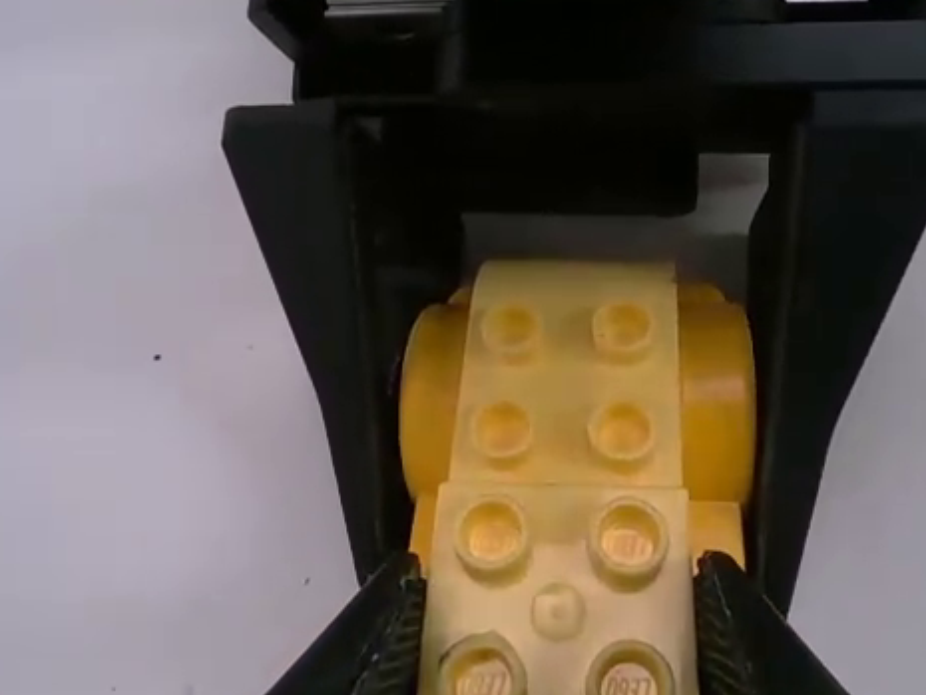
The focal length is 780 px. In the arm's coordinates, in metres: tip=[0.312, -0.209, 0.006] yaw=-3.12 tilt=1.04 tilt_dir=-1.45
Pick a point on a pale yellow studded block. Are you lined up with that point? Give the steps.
Pale yellow studded block: pixel (560, 614)
Going straight down, the gripper lands at: (550, 598)
Offset right in the image ~ 0.003 m
Offset up in the image ~ -0.003 m
Image right, in the arm's axes = (cos(yaw), sin(yaw)) = (cos(-3.12), sin(-3.12)) = (-1.000, -0.022)
Image up, in the arm's axes = (-sin(yaw), cos(yaw)) = (0.022, -1.000)
Move = offset right * image right + offset up * image up = 0.003 * (-1.000, -0.022) + (-0.003) * (0.022, -1.000) = (-0.003, 0.003) m
Target = tip + move = (0.312, -0.209) + (-0.003, 0.003) = (0.309, -0.206) m
Length of the move = sqrt((-0.003)**2 + 0.003**2) = 0.004 m
Lined up (within 0.02 m)? 0.004 < 0.02, so yes
